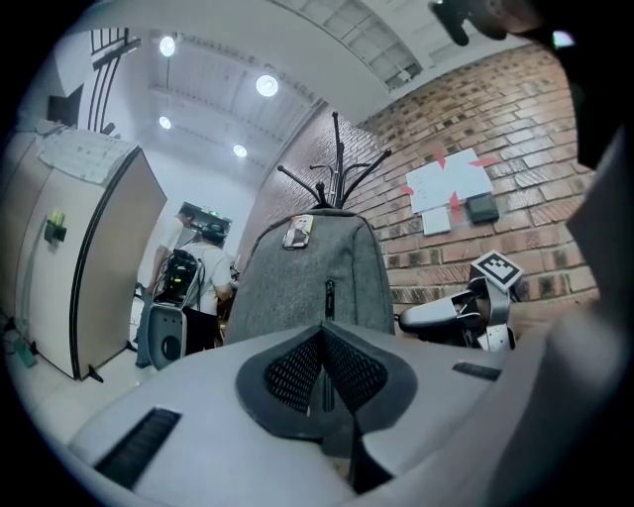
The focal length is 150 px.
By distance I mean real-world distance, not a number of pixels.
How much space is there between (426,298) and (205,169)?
4.953 meters

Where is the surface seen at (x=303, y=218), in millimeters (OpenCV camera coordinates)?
(-22, -56, 235)

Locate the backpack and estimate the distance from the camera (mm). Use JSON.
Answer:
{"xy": [296, 288], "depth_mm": 173}

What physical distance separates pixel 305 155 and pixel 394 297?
79.04 inches

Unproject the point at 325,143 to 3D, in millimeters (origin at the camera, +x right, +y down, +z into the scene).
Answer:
(90, -1217, 1428)

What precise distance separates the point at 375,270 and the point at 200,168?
16.074 feet

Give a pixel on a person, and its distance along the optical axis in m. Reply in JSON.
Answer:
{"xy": [210, 265], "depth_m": 0.876}

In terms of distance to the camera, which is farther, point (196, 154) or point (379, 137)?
point (196, 154)

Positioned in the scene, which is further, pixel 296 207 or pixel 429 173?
pixel 296 207

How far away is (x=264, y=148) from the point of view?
10.216ft

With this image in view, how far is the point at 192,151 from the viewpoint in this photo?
298.4 cm

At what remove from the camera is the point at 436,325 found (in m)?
0.108

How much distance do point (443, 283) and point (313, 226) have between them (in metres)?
0.434

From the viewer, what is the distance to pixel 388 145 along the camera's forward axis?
0.709 meters

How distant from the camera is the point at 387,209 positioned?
623 millimetres

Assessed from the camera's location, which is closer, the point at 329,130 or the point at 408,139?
the point at 408,139

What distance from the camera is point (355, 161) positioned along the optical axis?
3.016 feet

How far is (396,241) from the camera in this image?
21.46 inches

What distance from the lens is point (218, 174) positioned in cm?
337.9
